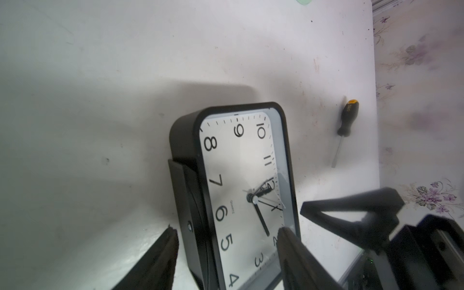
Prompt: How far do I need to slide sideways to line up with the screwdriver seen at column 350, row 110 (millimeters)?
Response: right by 253 millimeters

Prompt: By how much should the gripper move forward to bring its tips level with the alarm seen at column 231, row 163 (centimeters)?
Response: 4.7 centimeters

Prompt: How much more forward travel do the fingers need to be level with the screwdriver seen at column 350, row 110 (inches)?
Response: 10.5 inches

